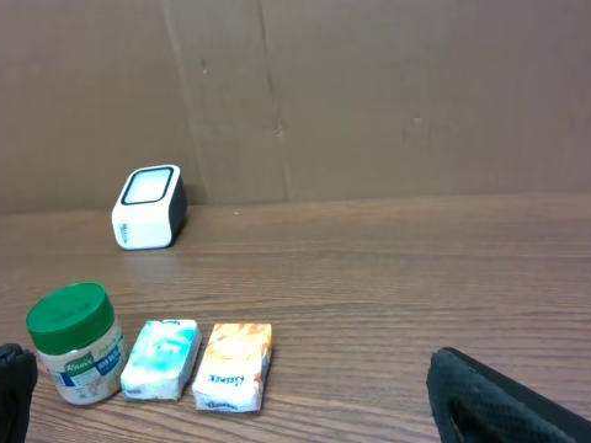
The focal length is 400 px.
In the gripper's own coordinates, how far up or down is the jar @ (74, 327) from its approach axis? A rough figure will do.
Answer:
down: 13 centimeters
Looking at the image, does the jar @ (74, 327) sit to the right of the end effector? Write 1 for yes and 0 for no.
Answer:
0
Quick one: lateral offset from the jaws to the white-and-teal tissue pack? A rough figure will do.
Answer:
left: 7 centimeters
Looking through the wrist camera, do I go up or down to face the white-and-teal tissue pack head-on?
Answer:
down
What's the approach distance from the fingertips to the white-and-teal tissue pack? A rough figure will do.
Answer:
17 centimeters
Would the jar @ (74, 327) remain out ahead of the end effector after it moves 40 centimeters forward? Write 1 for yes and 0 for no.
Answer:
0
